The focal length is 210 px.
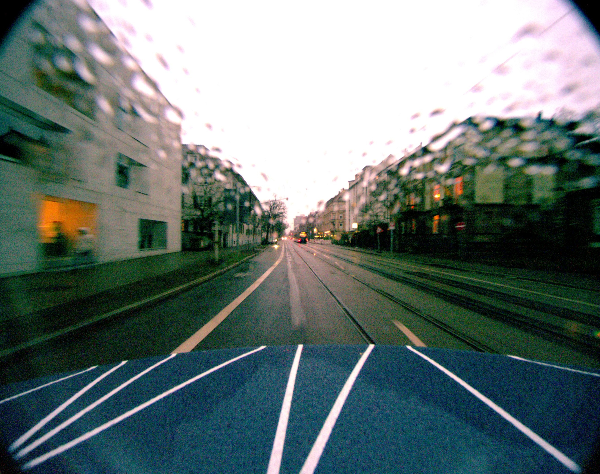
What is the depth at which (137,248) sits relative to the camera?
1349cm

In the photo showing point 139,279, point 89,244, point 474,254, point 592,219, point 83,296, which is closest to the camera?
point 83,296

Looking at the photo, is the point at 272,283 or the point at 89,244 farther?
the point at 89,244

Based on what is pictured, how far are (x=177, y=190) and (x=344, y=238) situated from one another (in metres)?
31.8

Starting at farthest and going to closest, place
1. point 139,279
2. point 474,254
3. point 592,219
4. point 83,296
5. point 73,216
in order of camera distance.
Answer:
point 474,254 → point 592,219 → point 73,216 → point 139,279 → point 83,296

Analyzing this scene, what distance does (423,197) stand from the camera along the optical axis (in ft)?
90.3

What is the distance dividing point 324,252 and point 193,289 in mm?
17837

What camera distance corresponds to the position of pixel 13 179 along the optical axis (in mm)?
7386

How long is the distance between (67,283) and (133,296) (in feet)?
11.7

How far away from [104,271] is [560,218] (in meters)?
27.4

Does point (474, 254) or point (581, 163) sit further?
point (474, 254)

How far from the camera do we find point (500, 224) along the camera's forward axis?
2106 centimetres

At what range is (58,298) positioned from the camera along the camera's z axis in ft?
18.6

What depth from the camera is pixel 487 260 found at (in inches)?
540

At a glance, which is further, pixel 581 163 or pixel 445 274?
pixel 581 163

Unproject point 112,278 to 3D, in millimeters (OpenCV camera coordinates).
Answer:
(-7300, 1510, 8158)

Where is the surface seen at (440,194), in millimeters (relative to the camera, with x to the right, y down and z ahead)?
(16490, -5259, 24945)

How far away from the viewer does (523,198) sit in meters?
21.1

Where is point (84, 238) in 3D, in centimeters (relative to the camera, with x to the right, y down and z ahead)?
(-898, -2, 874)

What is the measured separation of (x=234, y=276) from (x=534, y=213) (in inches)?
1160

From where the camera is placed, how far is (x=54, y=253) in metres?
10.4

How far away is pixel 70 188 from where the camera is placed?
3.96m

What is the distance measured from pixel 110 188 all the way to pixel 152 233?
777 centimetres
